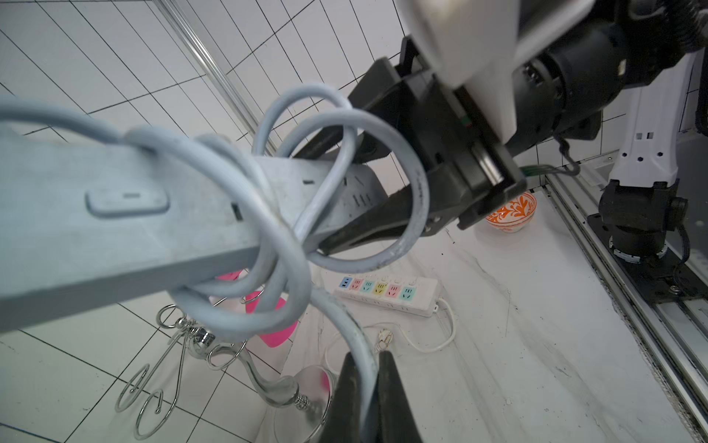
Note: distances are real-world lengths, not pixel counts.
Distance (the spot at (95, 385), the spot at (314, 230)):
0.488 meters
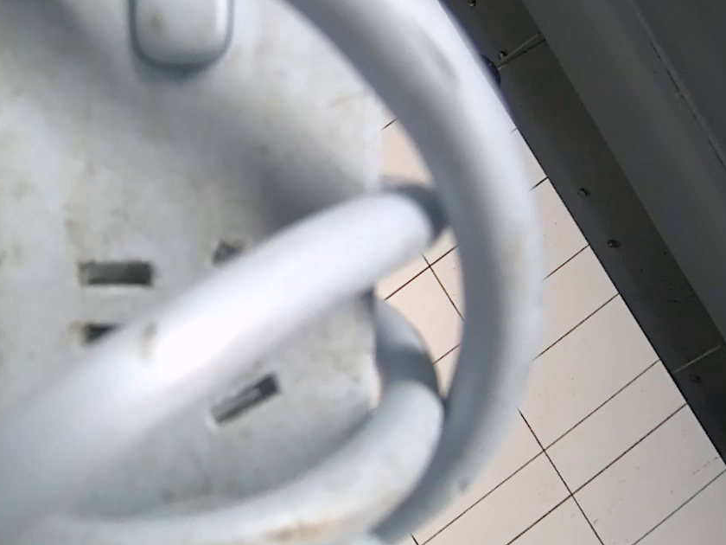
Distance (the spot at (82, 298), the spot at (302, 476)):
0.034 meters
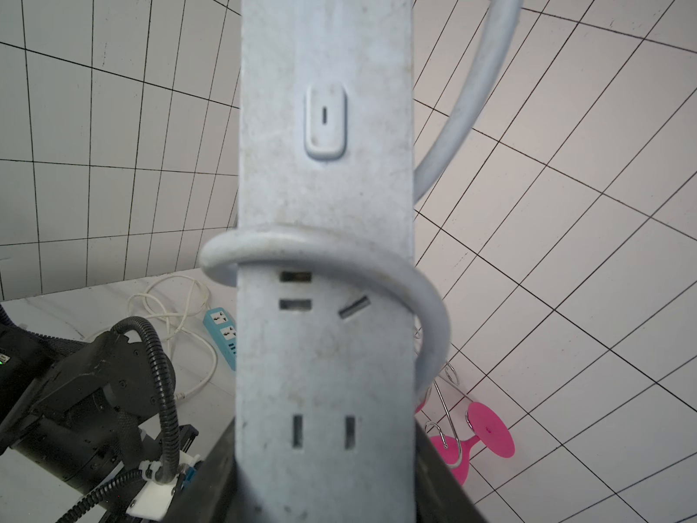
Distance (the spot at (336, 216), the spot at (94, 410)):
0.264 meters
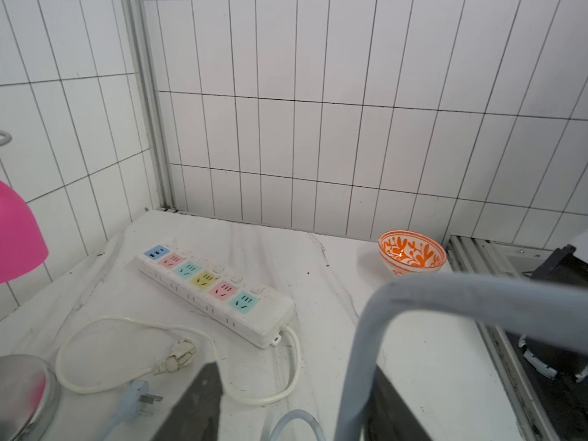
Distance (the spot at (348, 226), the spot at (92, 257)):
0.540 meters
